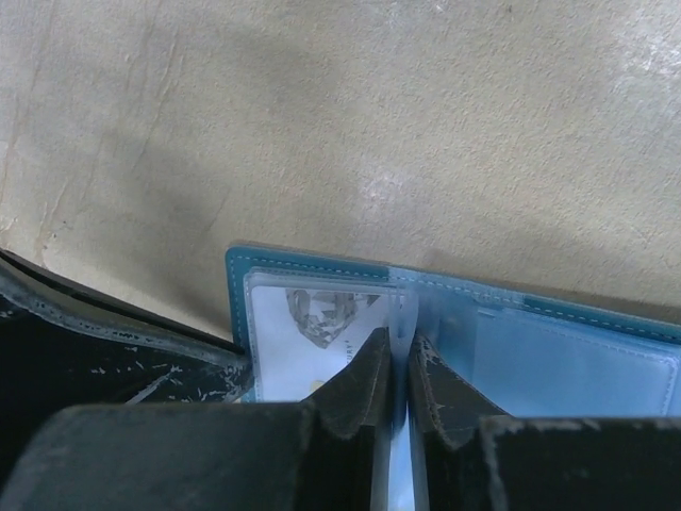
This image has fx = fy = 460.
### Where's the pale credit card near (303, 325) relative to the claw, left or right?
left

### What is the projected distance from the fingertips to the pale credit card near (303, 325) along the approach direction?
8 millimetres

